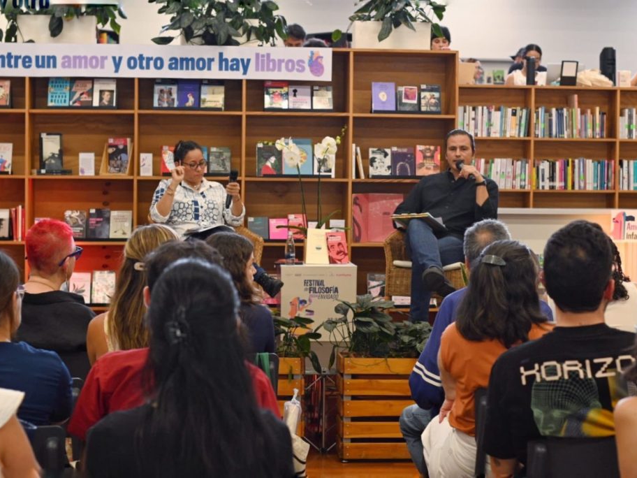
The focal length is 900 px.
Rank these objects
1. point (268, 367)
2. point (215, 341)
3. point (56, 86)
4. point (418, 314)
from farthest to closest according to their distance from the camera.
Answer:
point (56, 86) → point (418, 314) → point (268, 367) → point (215, 341)

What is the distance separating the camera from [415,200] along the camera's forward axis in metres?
5.98

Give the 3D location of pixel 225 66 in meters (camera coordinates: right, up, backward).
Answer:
(-0.65, 1.20, -6.22)

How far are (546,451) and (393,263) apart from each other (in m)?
3.88

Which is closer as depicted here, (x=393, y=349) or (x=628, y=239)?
(x=393, y=349)

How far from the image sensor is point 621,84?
788 cm

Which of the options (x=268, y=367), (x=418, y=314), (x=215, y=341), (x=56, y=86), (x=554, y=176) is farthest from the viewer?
(x=554, y=176)

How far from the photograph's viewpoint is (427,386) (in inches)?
113

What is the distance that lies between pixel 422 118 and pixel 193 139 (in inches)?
68.0

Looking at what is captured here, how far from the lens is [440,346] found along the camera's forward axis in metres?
2.59

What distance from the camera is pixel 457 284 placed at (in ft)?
18.2

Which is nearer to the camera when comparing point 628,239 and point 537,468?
point 537,468

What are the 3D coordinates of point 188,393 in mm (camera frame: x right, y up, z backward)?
(-201, -240, -1391)

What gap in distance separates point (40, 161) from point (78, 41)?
0.94 metres

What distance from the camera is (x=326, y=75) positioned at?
6.32 m

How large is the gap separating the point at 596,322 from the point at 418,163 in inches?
186

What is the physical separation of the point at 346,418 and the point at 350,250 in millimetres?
2427

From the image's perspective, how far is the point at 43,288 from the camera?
3055mm

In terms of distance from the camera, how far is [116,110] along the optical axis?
6.50 meters

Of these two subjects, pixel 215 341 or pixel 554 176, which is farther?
pixel 554 176

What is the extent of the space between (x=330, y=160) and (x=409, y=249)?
122 cm

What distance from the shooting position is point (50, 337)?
2.93m

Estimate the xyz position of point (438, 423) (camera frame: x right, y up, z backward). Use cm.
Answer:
(36, -56, -269)
